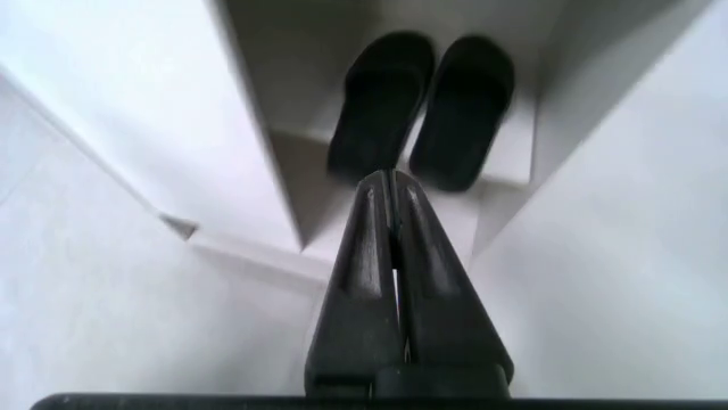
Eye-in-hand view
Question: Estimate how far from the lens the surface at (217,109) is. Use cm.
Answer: Maybe 29.0 cm.

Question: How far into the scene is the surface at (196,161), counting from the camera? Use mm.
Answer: Approximately 369 mm.

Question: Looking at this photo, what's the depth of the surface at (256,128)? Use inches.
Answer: Close to 11.9 in.

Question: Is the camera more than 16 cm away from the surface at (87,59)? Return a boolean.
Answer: True

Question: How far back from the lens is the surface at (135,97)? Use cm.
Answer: The camera is 30.1 cm from the surface at (135,97).

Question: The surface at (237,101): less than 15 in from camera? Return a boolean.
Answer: True

